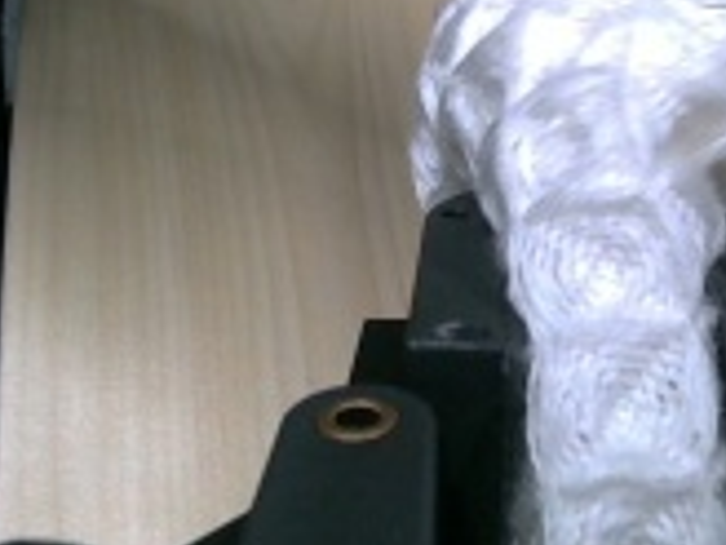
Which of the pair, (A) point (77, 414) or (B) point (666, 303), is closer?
(B) point (666, 303)

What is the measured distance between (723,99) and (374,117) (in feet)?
0.548

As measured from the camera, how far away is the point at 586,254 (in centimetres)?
7.7

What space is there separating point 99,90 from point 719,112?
7.48 inches

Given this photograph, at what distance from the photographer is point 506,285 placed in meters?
0.081

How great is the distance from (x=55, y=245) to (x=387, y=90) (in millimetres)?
87

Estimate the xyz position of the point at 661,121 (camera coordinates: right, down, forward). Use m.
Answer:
(0.025, -0.013, 0.078)

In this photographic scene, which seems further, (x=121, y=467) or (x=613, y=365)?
(x=121, y=467)

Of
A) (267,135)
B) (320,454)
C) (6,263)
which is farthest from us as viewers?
(267,135)

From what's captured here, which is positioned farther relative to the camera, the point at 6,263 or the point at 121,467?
the point at 6,263

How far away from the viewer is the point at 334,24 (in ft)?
0.842

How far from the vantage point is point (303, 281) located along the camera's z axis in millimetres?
217

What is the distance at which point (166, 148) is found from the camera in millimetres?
234

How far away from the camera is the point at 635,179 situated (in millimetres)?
78

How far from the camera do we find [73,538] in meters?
0.188

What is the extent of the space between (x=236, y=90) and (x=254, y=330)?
6.7 centimetres

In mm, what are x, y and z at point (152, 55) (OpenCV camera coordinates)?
(-52, -55, 248)

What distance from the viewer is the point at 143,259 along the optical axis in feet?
0.716

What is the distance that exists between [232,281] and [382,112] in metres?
0.059

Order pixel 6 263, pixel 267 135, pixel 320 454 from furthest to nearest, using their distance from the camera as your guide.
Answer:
pixel 267 135 > pixel 6 263 > pixel 320 454

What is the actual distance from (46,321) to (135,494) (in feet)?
0.140

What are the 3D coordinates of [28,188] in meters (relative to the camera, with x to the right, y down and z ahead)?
(-0.074, -0.019, 0.226)

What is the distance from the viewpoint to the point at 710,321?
77 millimetres
